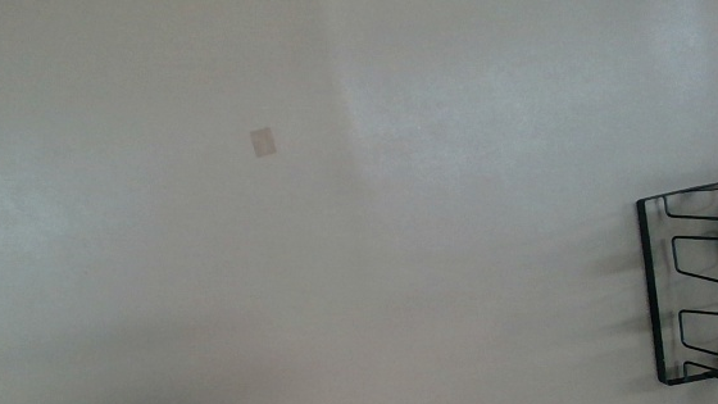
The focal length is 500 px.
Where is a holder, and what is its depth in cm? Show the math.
Location: (684, 286)
Endpoints: (678, 191), (678, 384)
Size in the image = 384 − 191 = 193 px
Real size ≈ 22.9 cm
Distance from the camera = focal length × real size ÷ size in the image = 500 × 22.9 ÷ 193 = 59.3 cm
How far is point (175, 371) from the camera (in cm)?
58.6
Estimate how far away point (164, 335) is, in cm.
58.1
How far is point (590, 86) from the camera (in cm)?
55.7
